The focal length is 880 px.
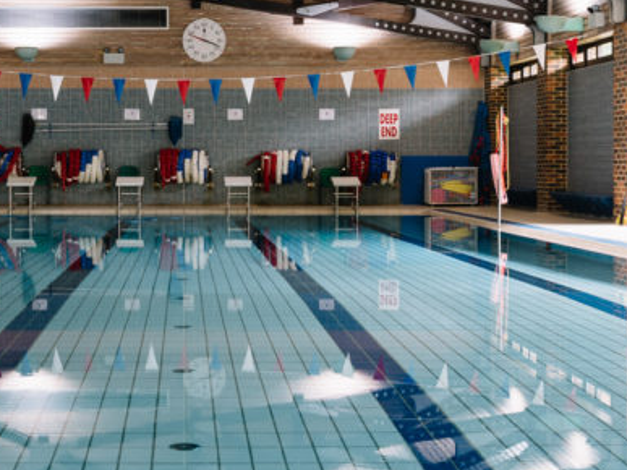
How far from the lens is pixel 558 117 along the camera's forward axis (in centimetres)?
1250

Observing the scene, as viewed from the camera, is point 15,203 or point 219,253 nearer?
point 219,253

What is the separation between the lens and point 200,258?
7.53 m

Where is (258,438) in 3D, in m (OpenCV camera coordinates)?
(-0.18, 0.65, 2.86)

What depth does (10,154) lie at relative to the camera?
44.1 ft

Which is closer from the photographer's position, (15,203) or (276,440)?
(276,440)

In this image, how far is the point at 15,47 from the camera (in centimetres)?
1367

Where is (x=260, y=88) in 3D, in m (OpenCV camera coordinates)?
(-0.89, -2.43, 14.39)

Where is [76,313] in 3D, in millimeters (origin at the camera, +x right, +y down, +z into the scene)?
(-1339, 447, 4863)

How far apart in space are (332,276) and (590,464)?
391 centimetres

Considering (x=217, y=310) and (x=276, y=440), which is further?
(x=217, y=310)

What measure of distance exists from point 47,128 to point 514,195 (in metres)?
7.54

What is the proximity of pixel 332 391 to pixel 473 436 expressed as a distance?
0.66m

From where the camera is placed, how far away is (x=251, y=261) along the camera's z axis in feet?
24.2

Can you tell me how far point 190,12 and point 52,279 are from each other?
8909 millimetres

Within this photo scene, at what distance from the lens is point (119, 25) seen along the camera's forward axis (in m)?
13.8

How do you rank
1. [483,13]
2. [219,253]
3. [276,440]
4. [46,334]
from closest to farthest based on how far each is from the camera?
[276,440]
[46,334]
[219,253]
[483,13]

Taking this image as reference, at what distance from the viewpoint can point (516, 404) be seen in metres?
3.31

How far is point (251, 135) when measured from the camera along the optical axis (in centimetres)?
1440

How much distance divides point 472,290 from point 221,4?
9316mm

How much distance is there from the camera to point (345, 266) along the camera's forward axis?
712 centimetres

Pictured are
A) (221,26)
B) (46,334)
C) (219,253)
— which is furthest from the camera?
(221,26)

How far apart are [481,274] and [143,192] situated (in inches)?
345
